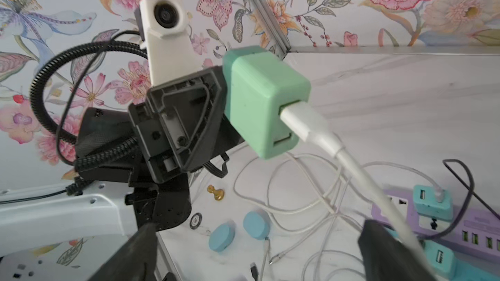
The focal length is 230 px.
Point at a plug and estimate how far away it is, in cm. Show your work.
Location: (432, 208)
Endpoints: (430, 217), (435, 191)
Apparent span = √((435 - 430)² + (217 - 191)²) = 26 px
Physical span ≈ 3.7 cm
Distance = focal length × physical span / apparent span = 230 × 3.7 / 26 = 32.7 cm
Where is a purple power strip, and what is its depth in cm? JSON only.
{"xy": [496, 247], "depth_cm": 28.2}
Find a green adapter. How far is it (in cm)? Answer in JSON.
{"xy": [264, 82], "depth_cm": 11.0}
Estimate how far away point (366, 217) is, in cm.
40.2
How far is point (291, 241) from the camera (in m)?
0.45
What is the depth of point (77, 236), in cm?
25.3
